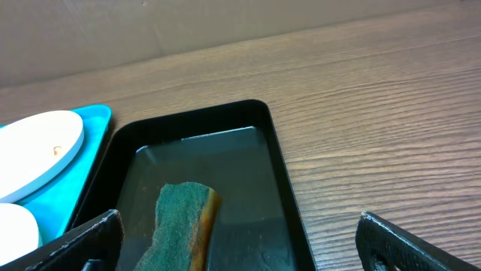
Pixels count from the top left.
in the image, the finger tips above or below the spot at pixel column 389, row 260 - above
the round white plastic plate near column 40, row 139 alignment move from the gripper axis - 30.6 cm to the left, 9.1 cm down
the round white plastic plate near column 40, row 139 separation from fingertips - 41.2 cm
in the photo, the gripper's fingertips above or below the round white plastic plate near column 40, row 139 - below
